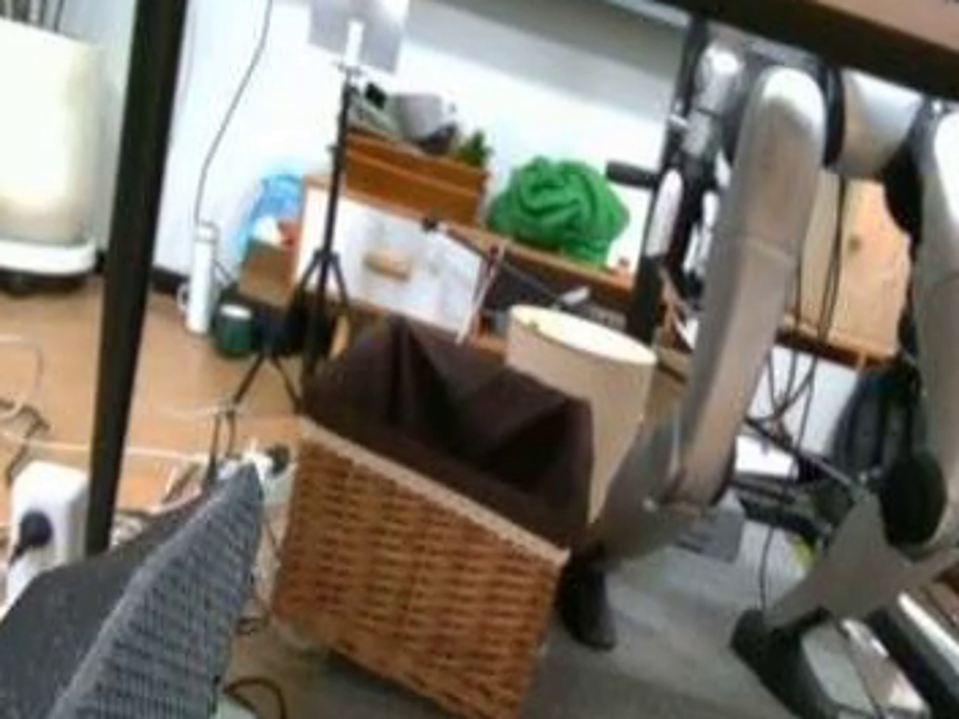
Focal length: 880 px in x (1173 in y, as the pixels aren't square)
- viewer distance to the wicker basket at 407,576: 0.95 m
